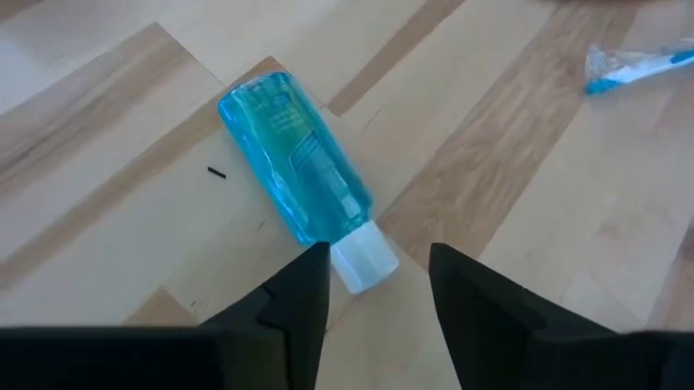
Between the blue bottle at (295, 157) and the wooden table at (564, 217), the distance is 13.8 cm.
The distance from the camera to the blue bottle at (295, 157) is 12.9 cm.
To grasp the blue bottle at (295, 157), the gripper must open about 3.5 cm.
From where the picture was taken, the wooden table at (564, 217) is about 17.5 cm away.
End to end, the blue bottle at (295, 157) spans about 9.2 cm.
